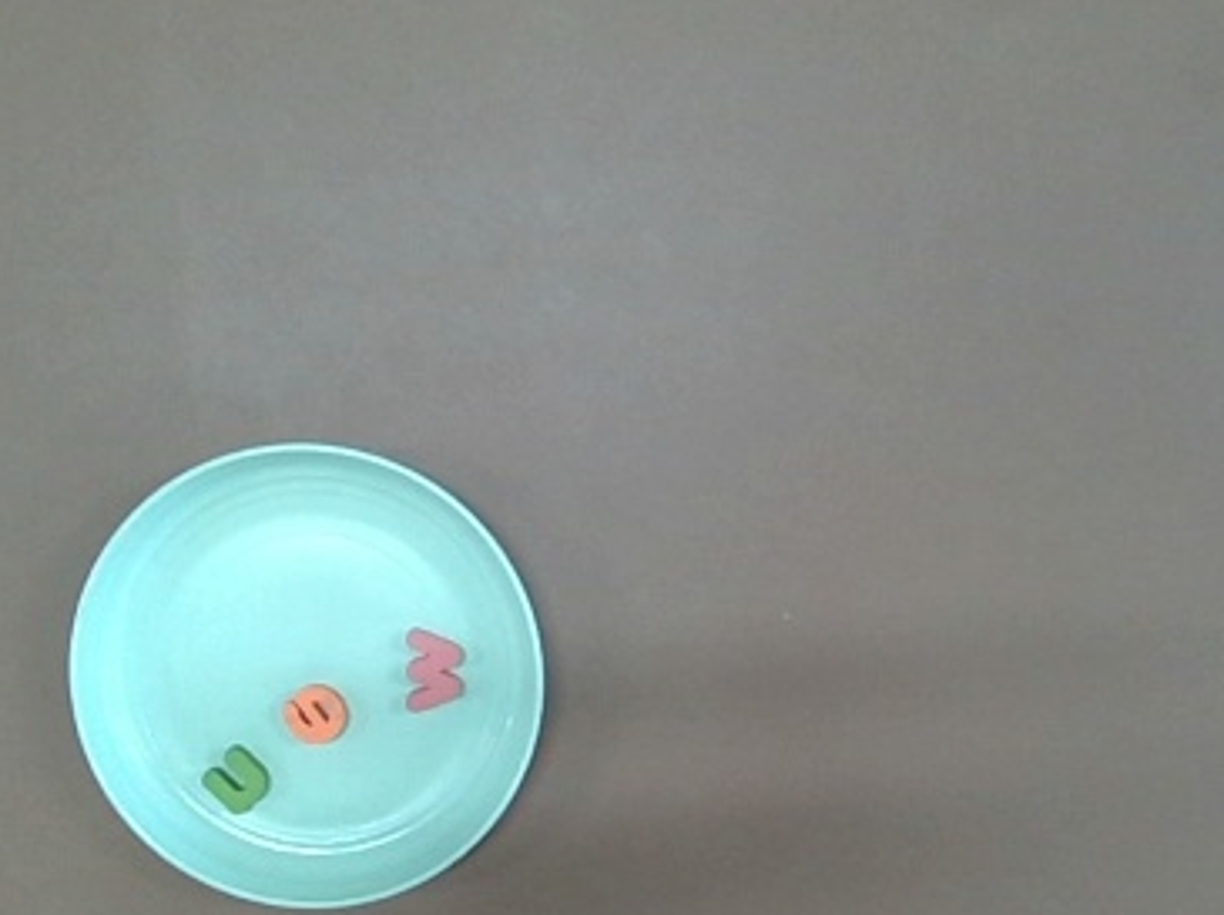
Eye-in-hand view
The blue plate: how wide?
That'd be about 19.7 cm.
